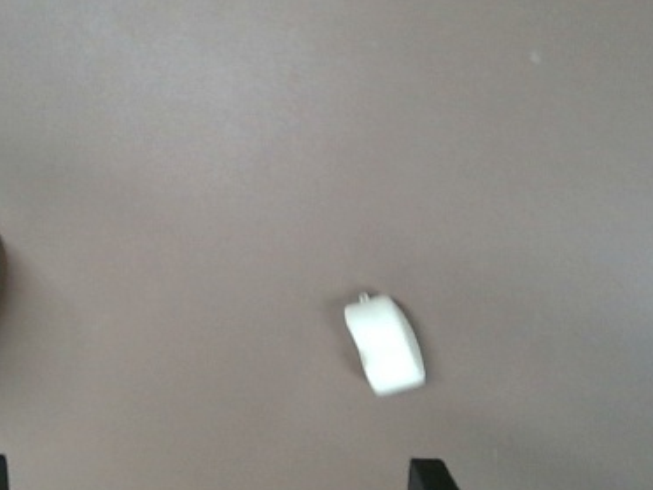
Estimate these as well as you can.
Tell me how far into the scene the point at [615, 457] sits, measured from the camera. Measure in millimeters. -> I'd say 462 millimeters.
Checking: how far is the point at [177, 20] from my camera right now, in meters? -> 0.457 meters from the camera.
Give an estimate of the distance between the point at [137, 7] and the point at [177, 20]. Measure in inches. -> Straight line: 1.2 inches.
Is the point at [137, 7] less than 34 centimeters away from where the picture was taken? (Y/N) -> N
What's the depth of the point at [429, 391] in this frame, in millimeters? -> Somewhere near 469 millimeters.
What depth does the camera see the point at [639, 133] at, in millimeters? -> It's roughly 442 millimeters from the lens.
